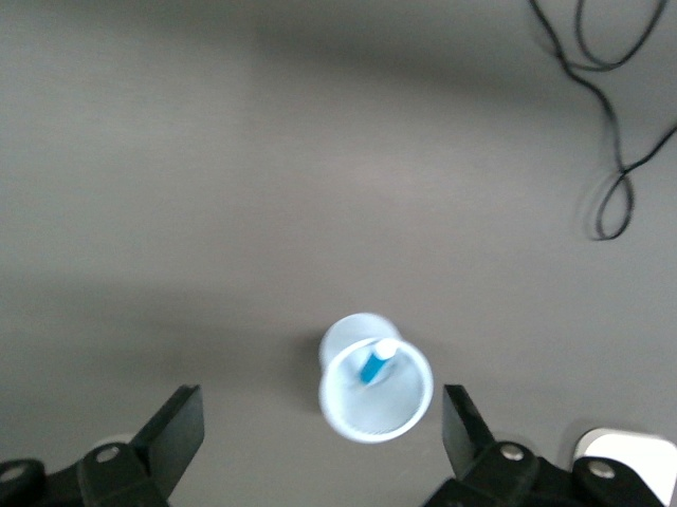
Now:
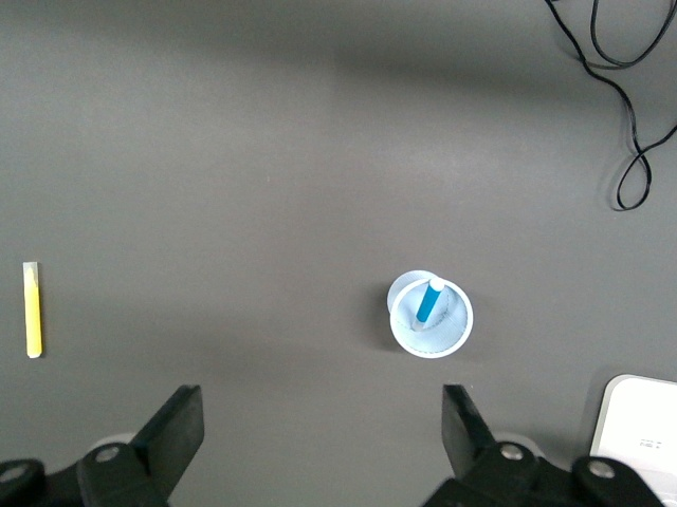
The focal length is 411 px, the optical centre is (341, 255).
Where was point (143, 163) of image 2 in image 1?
out of view
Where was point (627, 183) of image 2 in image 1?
[608, 208]
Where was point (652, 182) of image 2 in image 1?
[634, 207]
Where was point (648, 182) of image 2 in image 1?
[631, 207]
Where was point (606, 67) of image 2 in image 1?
[588, 67]
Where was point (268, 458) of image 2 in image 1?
out of view
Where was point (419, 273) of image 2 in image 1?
[361, 321]
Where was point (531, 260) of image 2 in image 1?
[497, 299]
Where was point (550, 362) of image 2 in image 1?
[517, 419]
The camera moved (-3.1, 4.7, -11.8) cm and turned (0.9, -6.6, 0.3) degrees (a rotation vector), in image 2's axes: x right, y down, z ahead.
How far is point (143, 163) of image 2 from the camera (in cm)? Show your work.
Match in image 1: out of view, so can't triangulate
Depth by eye ≈ 53.3 cm
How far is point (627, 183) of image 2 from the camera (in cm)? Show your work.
Match in image 1: (608, 208)
Lens distortion: small
With the camera's turn undone = (608, 208) rotated by (-0.9, 6.6, -0.3) degrees = (680, 209)
Disparity in x = 680 - 627 = 53 px
Pixels from centre = 680 - 341 = 339 px
Depth = (focal length × move right - pixels from centre × move ahead) / disparity = (411 × (-3.1) - 339 × (-11.8)) / 53 = (-1274.1 - (-4000.2)) / 53 = 2726.1 / 53 = 51.4 cm
